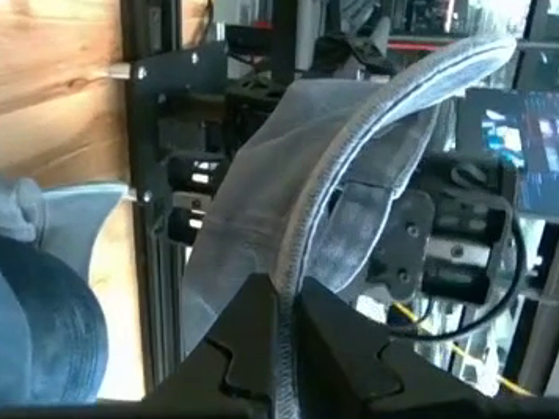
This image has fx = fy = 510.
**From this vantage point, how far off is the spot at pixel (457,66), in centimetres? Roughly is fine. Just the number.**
11

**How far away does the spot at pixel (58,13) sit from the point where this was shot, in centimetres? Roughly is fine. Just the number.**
34

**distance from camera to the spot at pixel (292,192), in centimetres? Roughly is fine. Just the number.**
12

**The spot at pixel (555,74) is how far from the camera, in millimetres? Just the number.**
3066

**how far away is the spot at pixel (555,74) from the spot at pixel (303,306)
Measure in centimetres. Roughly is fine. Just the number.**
347

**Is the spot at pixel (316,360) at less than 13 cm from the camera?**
yes

